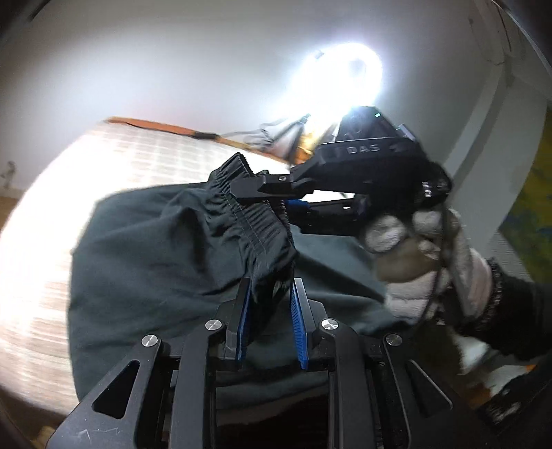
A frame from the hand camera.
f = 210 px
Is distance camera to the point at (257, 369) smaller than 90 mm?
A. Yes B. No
B
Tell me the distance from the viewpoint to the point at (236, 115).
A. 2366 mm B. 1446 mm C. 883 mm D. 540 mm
D
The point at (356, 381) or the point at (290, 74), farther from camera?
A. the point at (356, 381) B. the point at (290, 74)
B
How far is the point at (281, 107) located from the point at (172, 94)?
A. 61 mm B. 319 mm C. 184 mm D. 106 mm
B
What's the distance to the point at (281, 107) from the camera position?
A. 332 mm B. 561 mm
B
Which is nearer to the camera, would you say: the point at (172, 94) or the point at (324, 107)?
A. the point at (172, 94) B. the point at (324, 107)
A
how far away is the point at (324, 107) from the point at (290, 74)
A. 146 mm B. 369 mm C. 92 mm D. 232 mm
A
